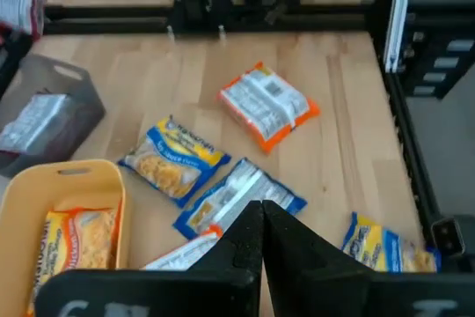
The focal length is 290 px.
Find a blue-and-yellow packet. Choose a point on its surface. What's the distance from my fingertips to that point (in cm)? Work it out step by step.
Where the fingertips would meet: at (259, 211), depth ≈ 11.0 cm
Blue-and-yellow packet: at (176, 161), depth ≈ 42.1 cm
Ahead = object depth − fingertip depth = 42.1 − 11.0 = 31.1 cm
Right of the fingertips ≈ -9.4 cm
Down from the fingertips ≈ -1.9 cm
Total distance = √(ahead² + right² + down²) = √(31.1² + (-9.4)² + (-1.9)²) = 32.5 cm
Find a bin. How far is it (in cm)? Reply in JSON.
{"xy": [61, 186], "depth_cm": 39.2}
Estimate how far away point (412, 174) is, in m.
0.42
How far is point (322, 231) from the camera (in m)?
0.39
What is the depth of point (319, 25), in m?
0.58
